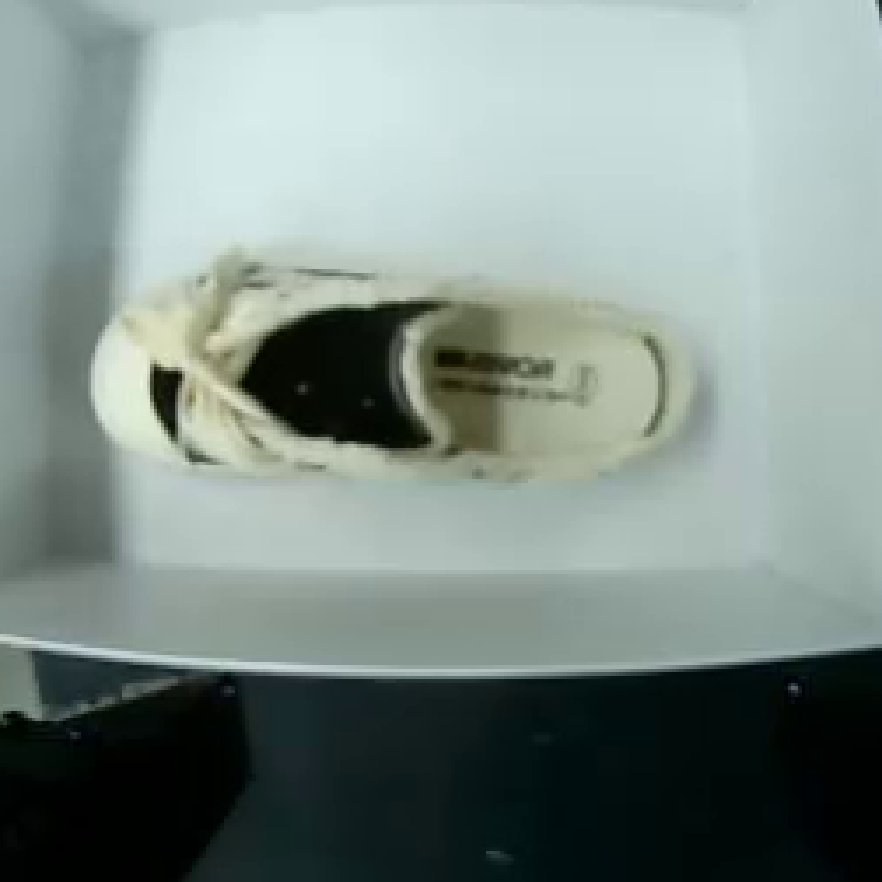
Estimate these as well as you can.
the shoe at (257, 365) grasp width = 7 cm.
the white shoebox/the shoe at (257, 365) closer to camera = The shoe.
